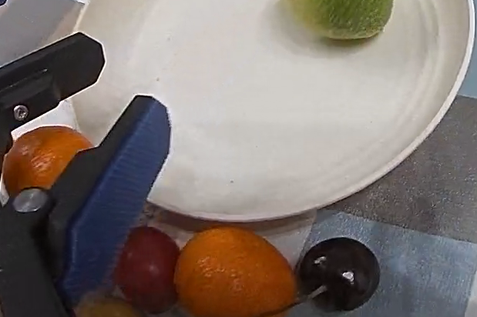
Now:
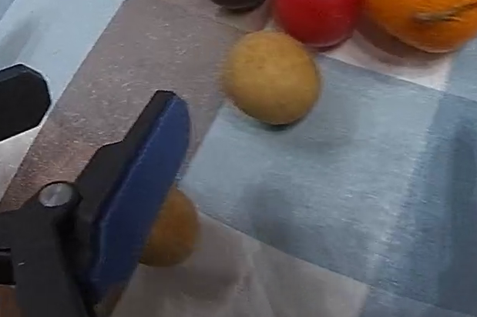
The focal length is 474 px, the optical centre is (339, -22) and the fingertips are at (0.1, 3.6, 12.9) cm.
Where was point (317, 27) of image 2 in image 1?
[149, 294]
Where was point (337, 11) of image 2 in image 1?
[161, 286]
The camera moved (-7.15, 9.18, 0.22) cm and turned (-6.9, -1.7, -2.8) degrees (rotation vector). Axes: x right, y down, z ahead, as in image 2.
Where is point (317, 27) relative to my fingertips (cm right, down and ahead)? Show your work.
Same point in image 1: (149, 294)
Lens distortion: too large to triangulate
Depth ≈ 16.7 cm
Right of the camera = (x - centre x) × depth / focal length = (317 - 339) × 16.7 / 474 = -0.8 cm
Down from the camera = (y - centre y) × depth / focal length = (27 - (-22)) × 16.7 / 474 = 1.7 cm
From the fingertips = (right, down, depth) - fingertips = (-0.8, 1.7, 16.7) - (0.1, 3.6, 12.9) = (-0.9, -1.9, 3.8) cm
Between the fingers? no
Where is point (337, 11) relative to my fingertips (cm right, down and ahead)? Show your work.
Same point in image 1: (161, 286)
Lens distortion: too large to triangulate
Depth ≈ 16.5 cm
Right of the camera = (x - centre x) × depth / focal length = (337 - 339) × 16.5 / 474 = -0.1 cm
Down from the camera = (y - centre y) × depth / focal length = (11 - (-22)) × 16.5 / 474 = 1.1 cm
From the fingertips = (right, down, depth) - fingertips = (-0.1, 1.1, 16.5) - (0.1, 3.6, 12.9) = (-0.2, -2.5, 3.6) cm
Between the fingers? no
